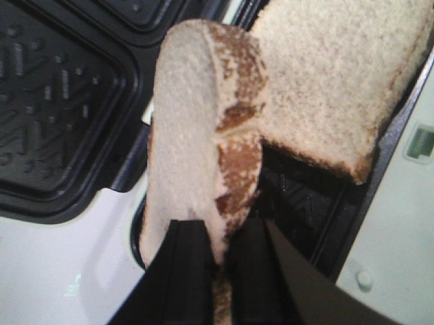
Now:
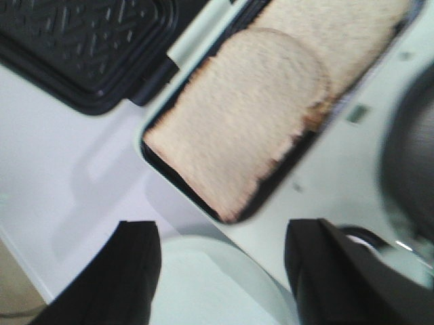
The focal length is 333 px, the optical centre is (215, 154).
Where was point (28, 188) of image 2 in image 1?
[36, 307]
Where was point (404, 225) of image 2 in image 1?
out of view
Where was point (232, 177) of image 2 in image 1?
hidden
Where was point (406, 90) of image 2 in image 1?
out of view
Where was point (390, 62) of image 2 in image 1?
out of view
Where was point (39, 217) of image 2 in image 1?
out of view
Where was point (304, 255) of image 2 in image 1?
on the gripper
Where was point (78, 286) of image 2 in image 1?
on the gripper
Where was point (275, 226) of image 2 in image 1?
out of view
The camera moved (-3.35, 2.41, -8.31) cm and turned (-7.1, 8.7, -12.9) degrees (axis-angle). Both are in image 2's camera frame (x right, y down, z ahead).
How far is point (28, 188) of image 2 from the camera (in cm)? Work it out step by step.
Same point in image 1: (36, 307)
Lens distortion: small
With the camera's turn undone = (36, 307) rotated by (7.1, -8.7, 12.9) degrees = (-54, 222)
Disparity in x = -54 - 28 = -82 px
Pixels from centre = -54 - 215 = -269 px
Depth = (focal length × move right - pixels from centre × move ahead) / disparity = (333 × (-3.35) - (-269) × (-8.31)) / (-82) = (-1115.55 - 2235.39) / (-82) = -3350.94 / (-82) = 40.9 cm
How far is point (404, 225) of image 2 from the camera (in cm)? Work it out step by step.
Same point in image 1: out of view, so can't triangulate
Depth ≈ 22.2 cm
